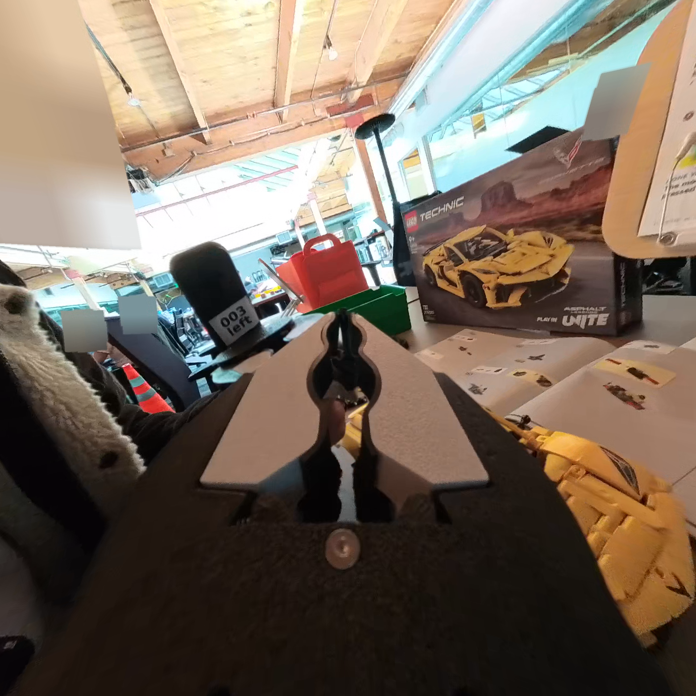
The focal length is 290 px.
depth from camera for the yellow lego car located at x=587, y=501
In centimetres, please. Leave out the unit.
Answer:
17.3
Check: the open instruction booklet located at x=564, y=380 nearer than 21 cm to camera?
Answer:
No
Could you estimate how far the surface at x=216, y=576 is from the camera? In centimetres, please. Leave out the unit.
Answer:
4.6
Find the distance between the surface at x=530, y=262 and the camera. In centimetres, please. Leave out the unit.
Answer:
44.7
Let me know the depth of the surface at x=305, y=141. In centimetres, please. Leave out the unit.
Answer:
488.3
i need the depth for the surface at x=214, y=412
In centimetres, please. Leave out the unit.
Answer:
8.1
What distance separates the surface at x=208, y=146 from the camera? In centimetres, please. Leave out the unit.
Answer:
446.2
